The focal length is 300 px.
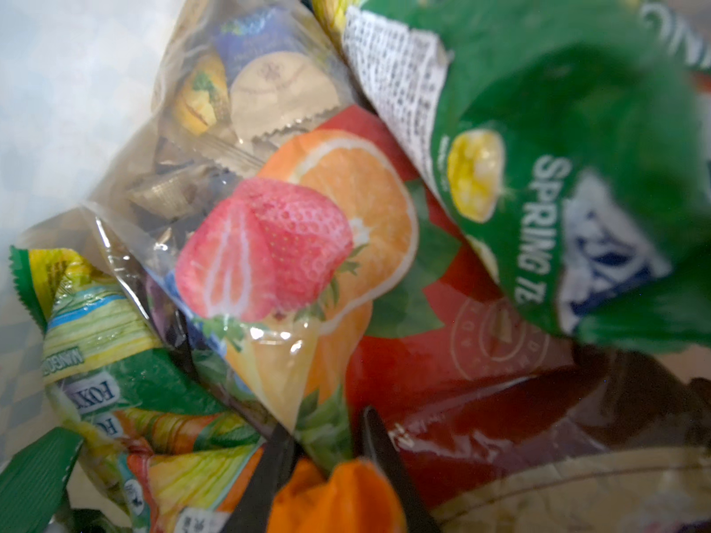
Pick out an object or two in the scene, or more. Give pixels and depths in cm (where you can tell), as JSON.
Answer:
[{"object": "orange packet", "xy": [329, 496], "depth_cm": 5.9}, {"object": "clear fruit packet", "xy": [265, 249]}, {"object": "green packet", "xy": [560, 138], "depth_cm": 4.6}, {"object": "dark red packet", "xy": [491, 391]}]

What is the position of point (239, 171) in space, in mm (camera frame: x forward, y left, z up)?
(72, 29, 22)

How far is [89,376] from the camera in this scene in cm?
9.6

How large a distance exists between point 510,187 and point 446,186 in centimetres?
1.3

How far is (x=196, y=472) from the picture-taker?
0.294ft

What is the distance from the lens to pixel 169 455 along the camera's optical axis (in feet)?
0.315

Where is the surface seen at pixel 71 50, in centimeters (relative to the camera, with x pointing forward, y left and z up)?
(7.9, 8.4, 6.0)

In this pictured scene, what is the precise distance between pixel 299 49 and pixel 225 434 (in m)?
0.110

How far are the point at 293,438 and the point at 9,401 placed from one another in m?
0.129

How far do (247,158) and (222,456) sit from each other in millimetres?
84

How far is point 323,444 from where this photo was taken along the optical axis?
2.78 inches

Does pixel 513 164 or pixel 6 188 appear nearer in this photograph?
pixel 513 164

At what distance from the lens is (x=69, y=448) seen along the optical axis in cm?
9.7

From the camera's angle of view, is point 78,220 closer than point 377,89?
No

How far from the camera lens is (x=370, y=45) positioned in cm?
7.0

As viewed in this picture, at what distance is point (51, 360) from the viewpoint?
97mm

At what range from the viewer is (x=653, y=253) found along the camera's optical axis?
48mm

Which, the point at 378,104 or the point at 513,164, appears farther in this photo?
the point at 378,104
